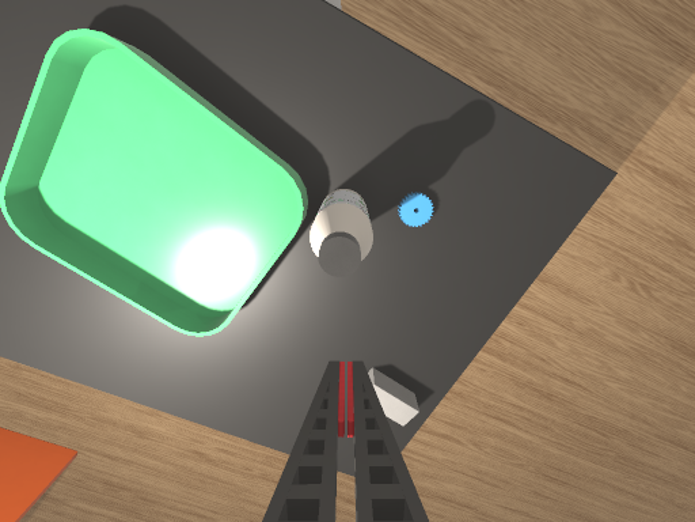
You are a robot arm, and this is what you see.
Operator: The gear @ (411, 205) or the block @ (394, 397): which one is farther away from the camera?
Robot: block
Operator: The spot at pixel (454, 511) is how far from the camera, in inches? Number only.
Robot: 69.8
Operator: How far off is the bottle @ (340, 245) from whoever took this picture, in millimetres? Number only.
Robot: 206
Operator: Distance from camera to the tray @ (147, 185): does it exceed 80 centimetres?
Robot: No
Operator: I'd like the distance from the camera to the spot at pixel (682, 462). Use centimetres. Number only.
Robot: 161.0
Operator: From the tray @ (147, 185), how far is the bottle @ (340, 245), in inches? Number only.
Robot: 10.7
